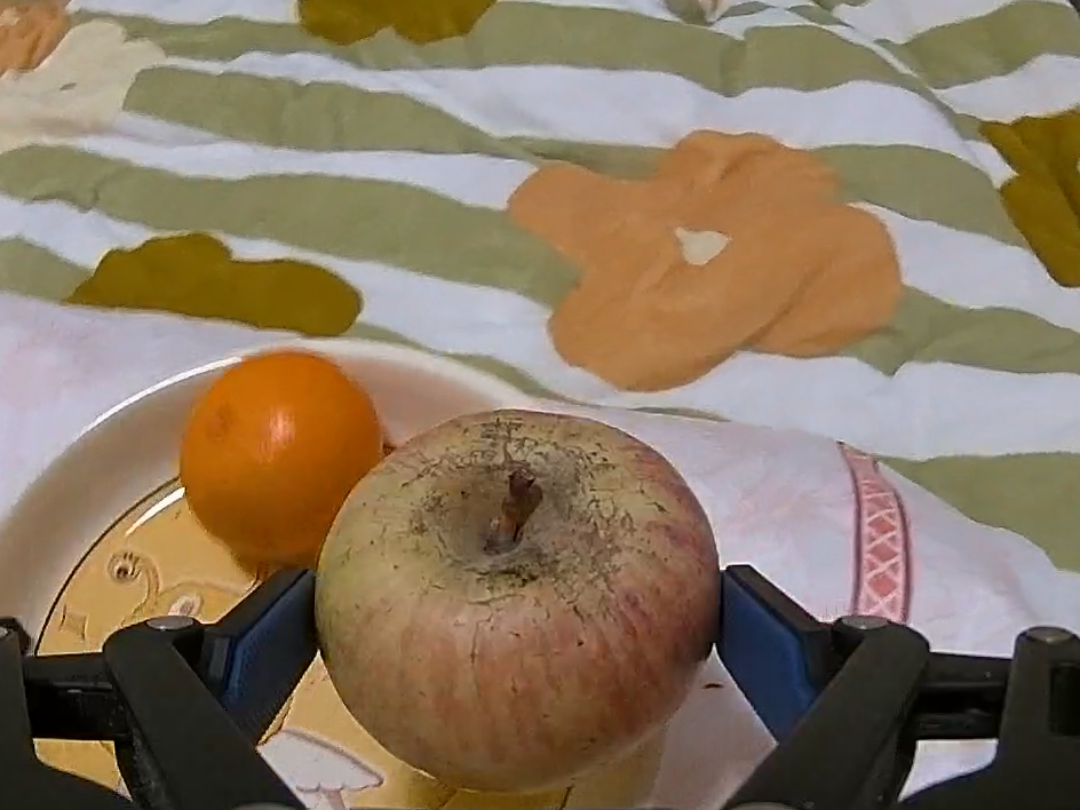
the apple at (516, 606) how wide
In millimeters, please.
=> 61 millimeters
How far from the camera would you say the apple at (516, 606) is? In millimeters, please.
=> 115 millimeters
